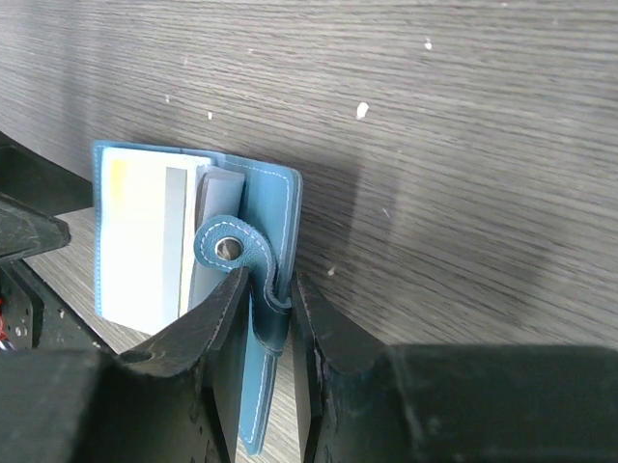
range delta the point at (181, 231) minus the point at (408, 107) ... 4.4 centimetres.
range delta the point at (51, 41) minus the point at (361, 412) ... 22.9 centimetres.
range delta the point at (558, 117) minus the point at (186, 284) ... -7.0 centimetres.
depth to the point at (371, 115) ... 14.9 centimetres.
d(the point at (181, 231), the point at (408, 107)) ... 10.9 centimetres.
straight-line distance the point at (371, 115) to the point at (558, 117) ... 5.6 centimetres.
